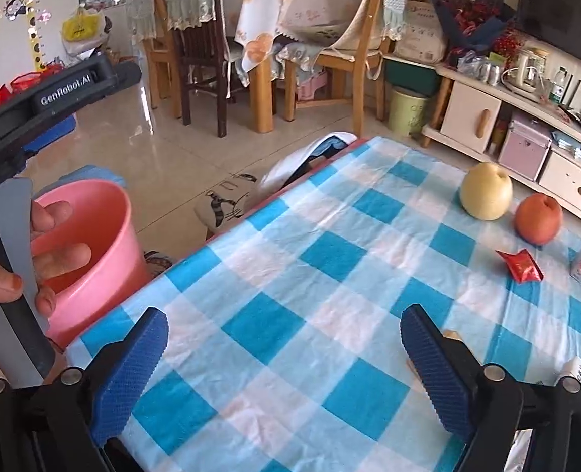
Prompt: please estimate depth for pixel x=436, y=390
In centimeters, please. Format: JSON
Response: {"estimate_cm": 8.1}

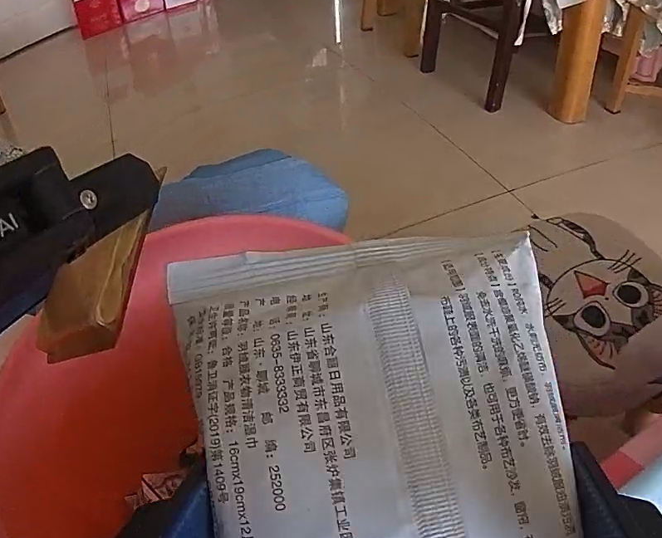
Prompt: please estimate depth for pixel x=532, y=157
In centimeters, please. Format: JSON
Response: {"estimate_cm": 115.6}

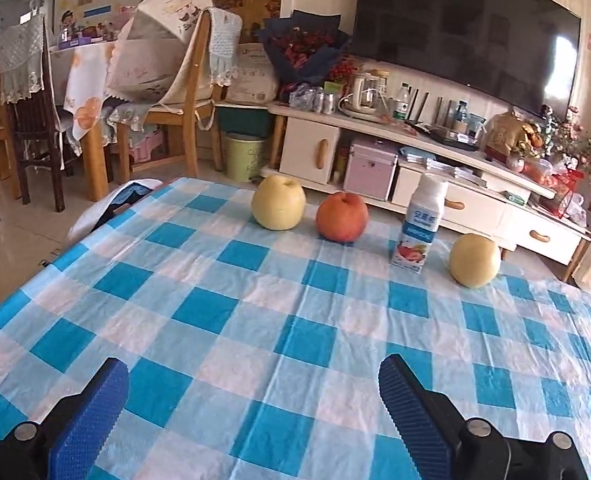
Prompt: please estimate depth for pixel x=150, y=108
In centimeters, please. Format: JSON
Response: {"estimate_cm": 135.2}

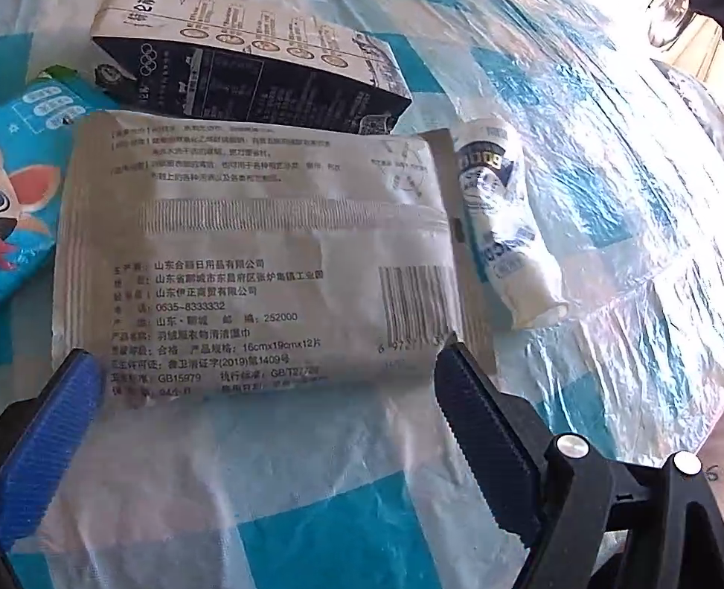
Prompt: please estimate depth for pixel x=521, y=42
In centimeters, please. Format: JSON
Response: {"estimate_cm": 34.2}

